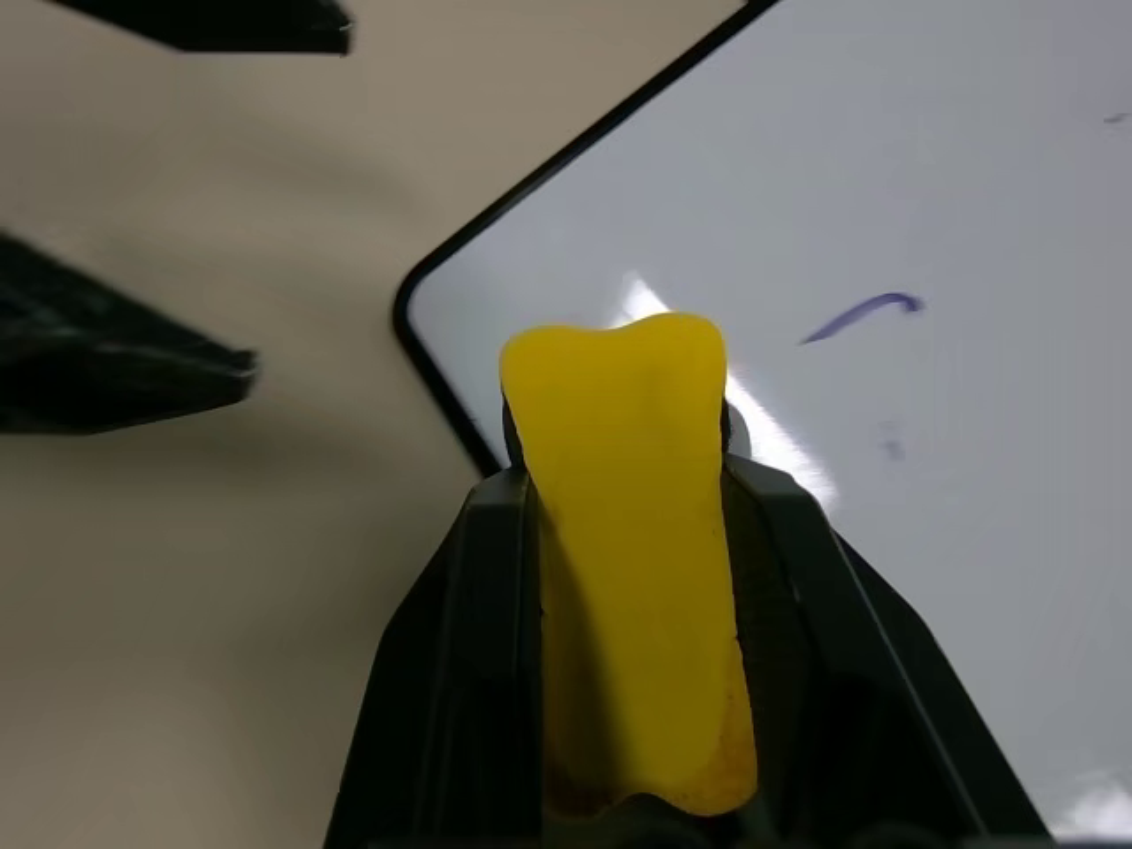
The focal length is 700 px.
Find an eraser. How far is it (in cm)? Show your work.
Position in the image: (627, 533)
Edges: (610, 330), (646, 790)
Apparent size = √((646 - 610)² + (790 - 330)²) = 461 px
Physical size ≈ 6.2 cm
Depth = focal length · physical size / apparent size = 700 · 6.2 / 461 = 9.4 cm
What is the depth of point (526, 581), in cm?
7.3
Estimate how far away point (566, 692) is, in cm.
8.6
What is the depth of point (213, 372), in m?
0.08
